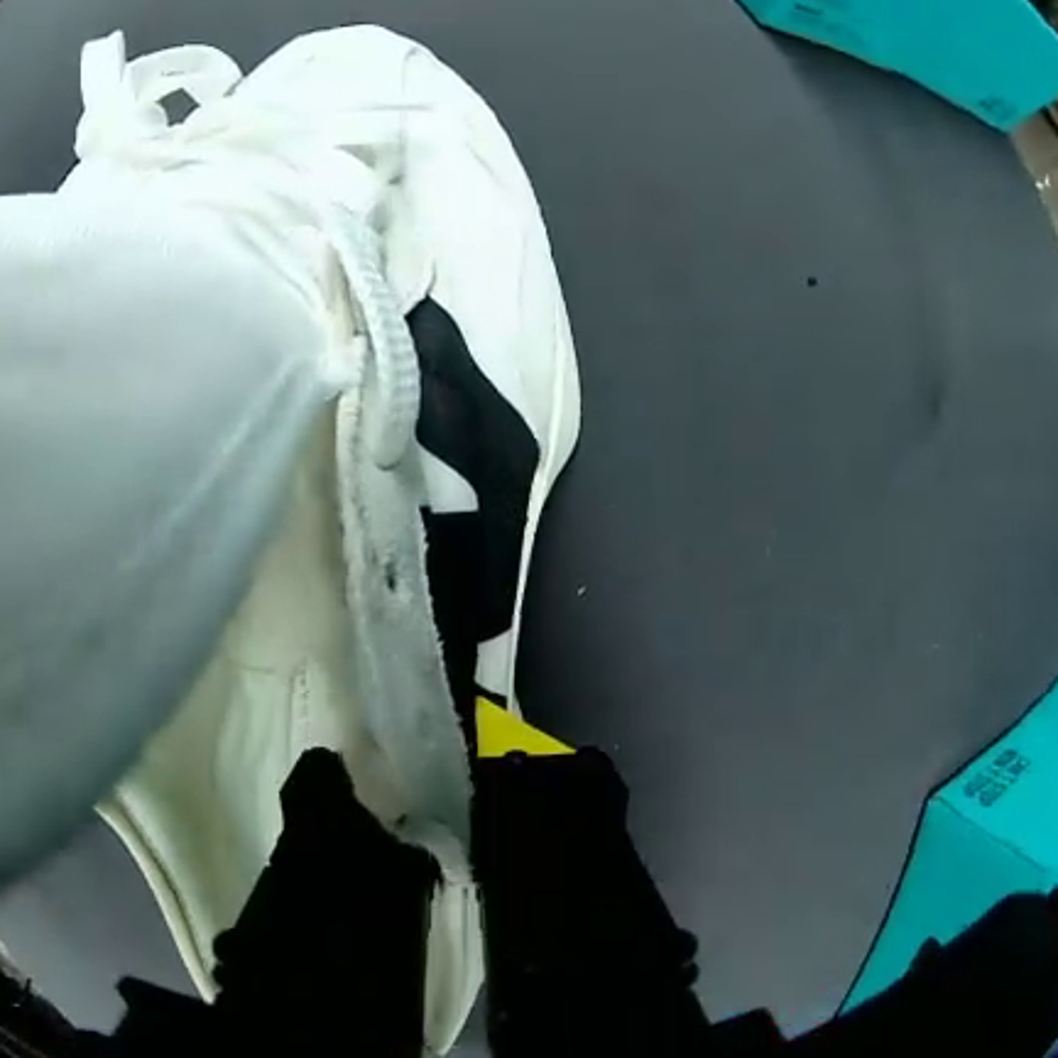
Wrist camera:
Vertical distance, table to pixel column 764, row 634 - 0 millimeters.
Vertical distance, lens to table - 150 millimeters.
